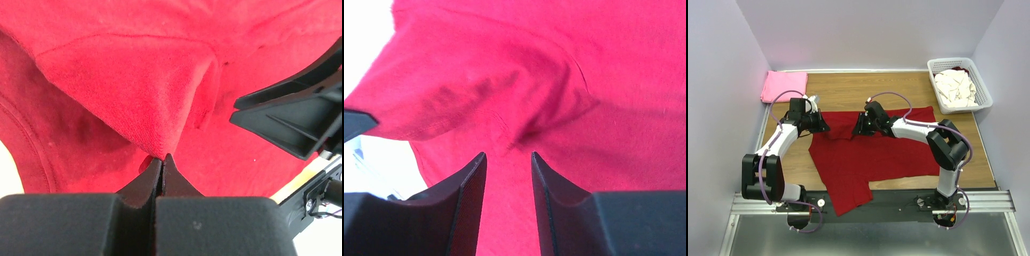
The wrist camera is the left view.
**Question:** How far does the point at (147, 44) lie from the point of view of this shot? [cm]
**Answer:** Its depth is about 18.7 centimetres.

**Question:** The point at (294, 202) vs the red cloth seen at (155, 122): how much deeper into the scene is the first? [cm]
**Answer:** About 33.4 centimetres.

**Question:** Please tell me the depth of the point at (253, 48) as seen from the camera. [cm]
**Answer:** Roughly 29.5 centimetres from the viewpoint.

